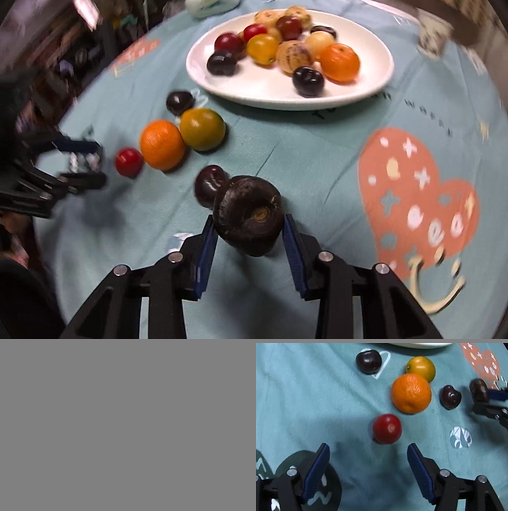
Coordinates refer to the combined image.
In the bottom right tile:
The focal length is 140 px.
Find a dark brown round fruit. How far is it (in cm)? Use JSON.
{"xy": [479, 390], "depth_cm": 13.8}
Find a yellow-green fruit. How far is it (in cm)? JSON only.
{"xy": [420, 368], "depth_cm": 15.2}
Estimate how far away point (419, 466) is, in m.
0.087
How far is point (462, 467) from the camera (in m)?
0.147
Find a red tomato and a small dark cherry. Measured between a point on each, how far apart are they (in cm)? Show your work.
Red tomato: pixel (387, 428), depth ~ 12.8 cm
Small dark cherry: pixel (450, 396), depth ~ 16.1 cm
Difference across the image ~ 9.7 cm
Depth difference = 16.1 - 12.8 = 3.3 cm
Distance = sqrt(difference across the image**2 + depth difference**2) = sqrt(9.7**2 + 3.3**2) = 10.2 cm
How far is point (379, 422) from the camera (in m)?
0.133
